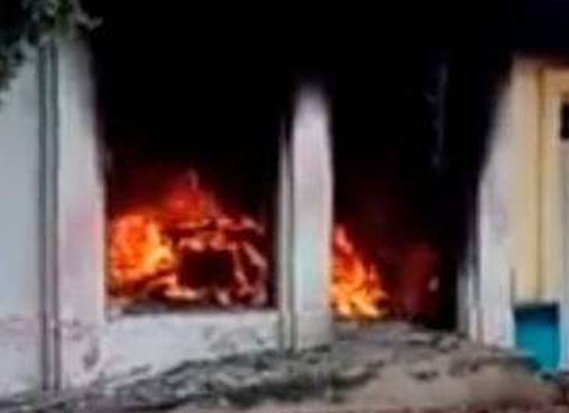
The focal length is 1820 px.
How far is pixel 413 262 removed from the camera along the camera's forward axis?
15662 mm

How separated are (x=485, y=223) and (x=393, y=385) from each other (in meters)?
2.03

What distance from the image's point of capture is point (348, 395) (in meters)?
13.8

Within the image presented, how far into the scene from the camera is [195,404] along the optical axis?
526 inches

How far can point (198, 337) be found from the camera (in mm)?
14230

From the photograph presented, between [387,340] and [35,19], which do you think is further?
[387,340]

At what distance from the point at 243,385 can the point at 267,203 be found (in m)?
1.68

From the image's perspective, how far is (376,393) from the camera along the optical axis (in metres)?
13.8

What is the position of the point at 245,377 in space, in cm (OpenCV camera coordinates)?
(-29, 129, 1379)

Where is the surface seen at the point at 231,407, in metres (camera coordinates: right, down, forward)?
(-0.38, 1.46, 13.39)

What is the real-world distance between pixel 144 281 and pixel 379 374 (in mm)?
2027

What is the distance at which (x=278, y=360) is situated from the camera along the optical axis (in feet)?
46.4

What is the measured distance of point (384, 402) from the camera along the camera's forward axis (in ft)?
45.2

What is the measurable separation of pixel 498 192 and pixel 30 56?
4.22m

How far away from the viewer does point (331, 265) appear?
1488 cm

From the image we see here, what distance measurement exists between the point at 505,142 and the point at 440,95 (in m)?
0.70

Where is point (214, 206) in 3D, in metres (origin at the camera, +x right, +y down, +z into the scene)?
(-0.56, 0.00, 14.68)

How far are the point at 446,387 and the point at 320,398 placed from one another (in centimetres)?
102

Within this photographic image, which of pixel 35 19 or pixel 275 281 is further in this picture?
pixel 275 281

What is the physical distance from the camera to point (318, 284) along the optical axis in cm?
1456

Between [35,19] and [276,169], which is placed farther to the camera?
[276,169]
